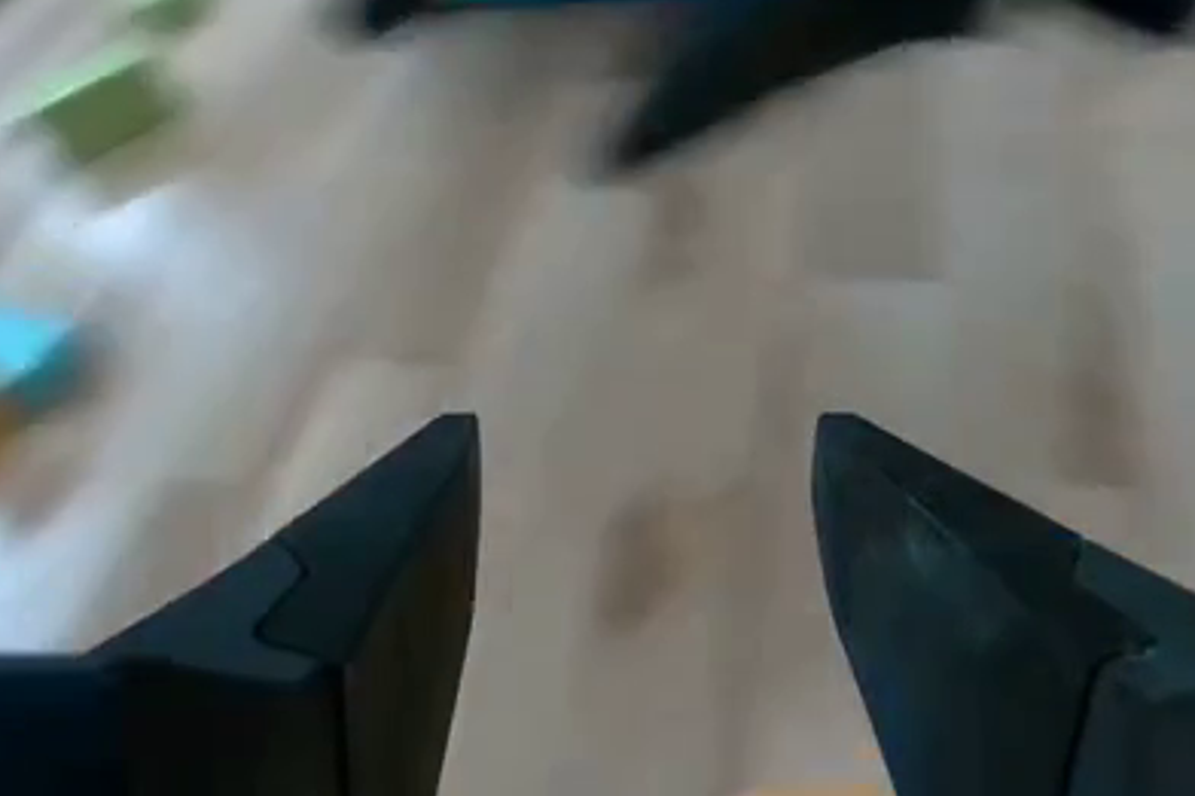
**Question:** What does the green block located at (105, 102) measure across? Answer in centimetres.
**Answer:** roughly 5.1 centimetres

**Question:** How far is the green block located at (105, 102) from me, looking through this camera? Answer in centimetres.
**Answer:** roughly 42.7 centimetres

